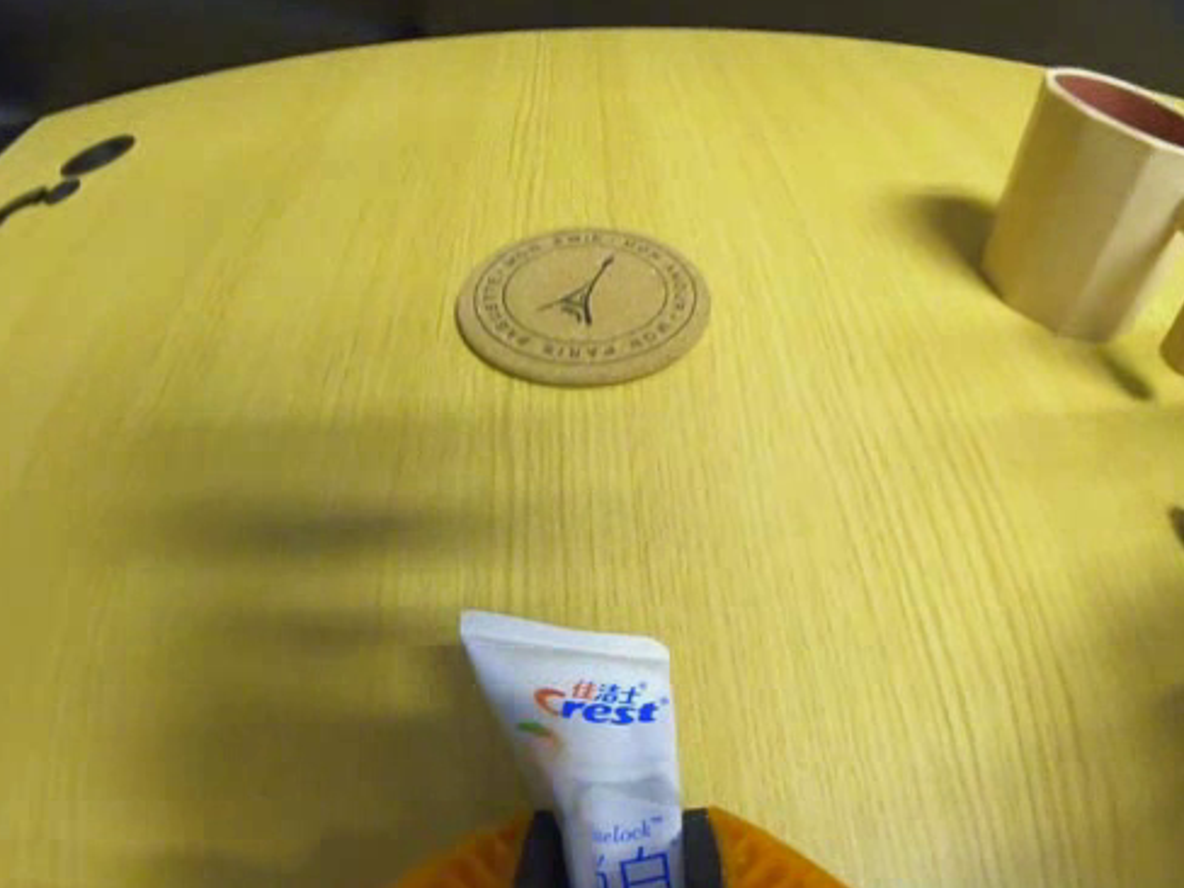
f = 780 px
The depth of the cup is 22.6 centimeters.
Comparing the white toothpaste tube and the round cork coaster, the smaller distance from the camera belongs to the white toothpaste tube.
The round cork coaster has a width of 9.0 centimeters.
